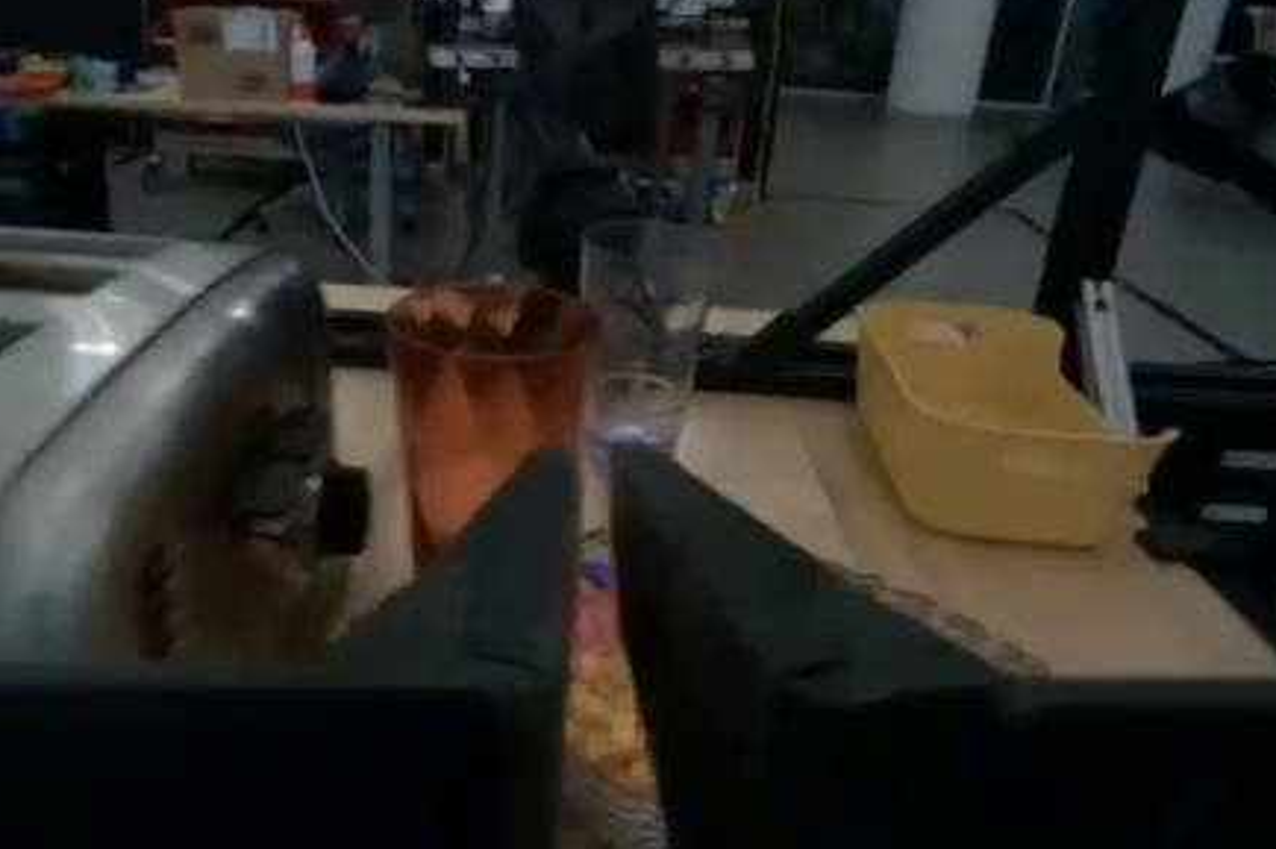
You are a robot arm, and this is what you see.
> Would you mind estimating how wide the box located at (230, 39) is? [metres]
About 0.33 m
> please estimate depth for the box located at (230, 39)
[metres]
About 2.88 m
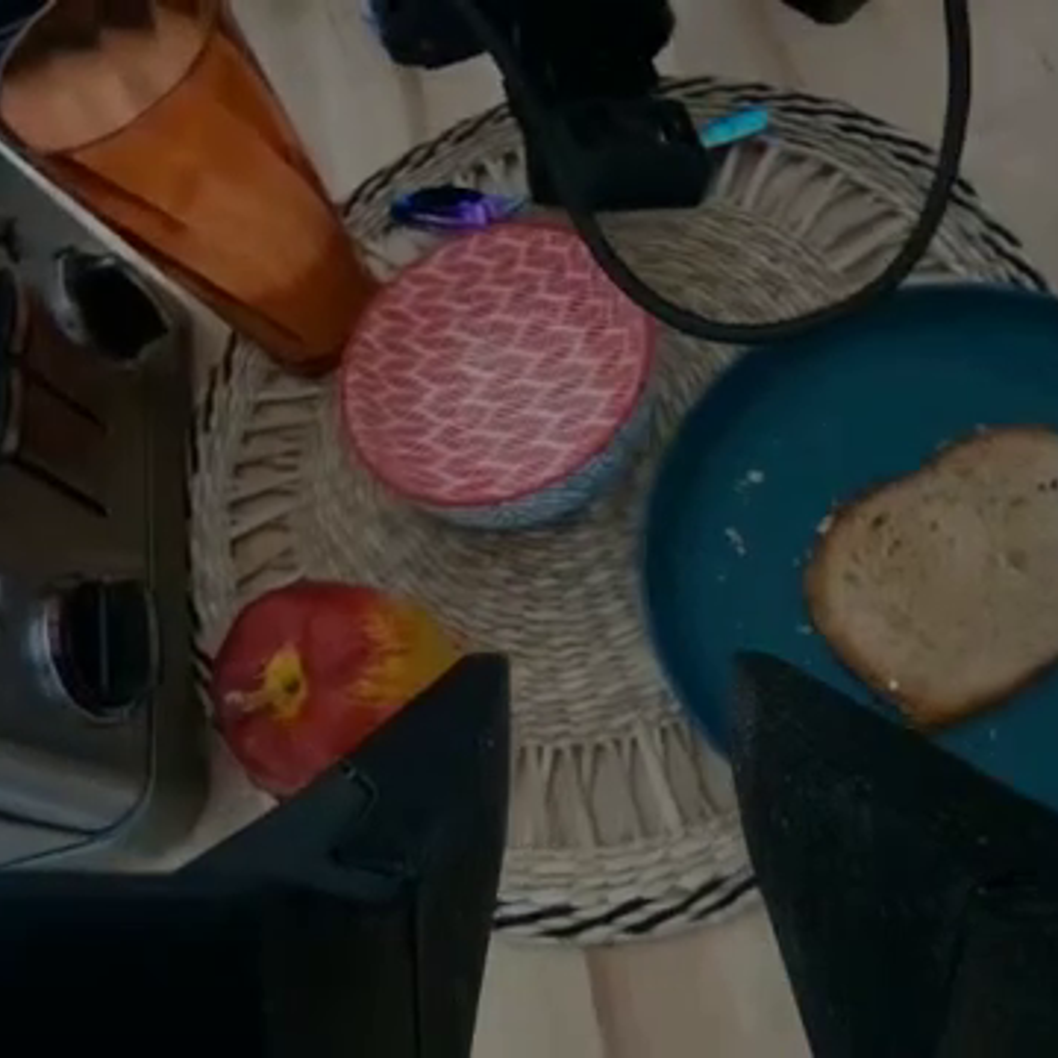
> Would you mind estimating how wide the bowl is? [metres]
About 0.11 m
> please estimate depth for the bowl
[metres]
About 0.35 m
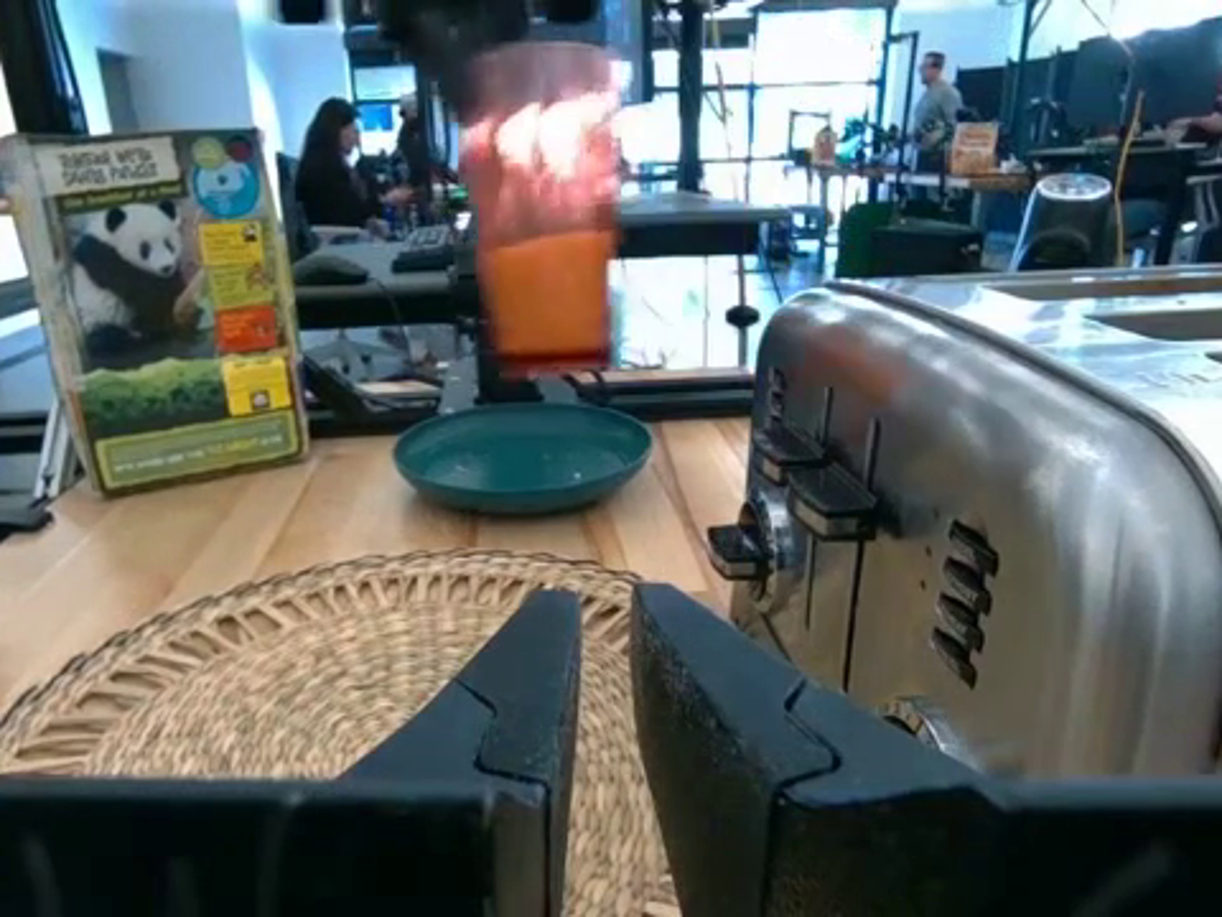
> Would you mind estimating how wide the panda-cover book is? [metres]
About 0.17 m
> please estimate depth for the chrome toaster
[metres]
About 0.18 m
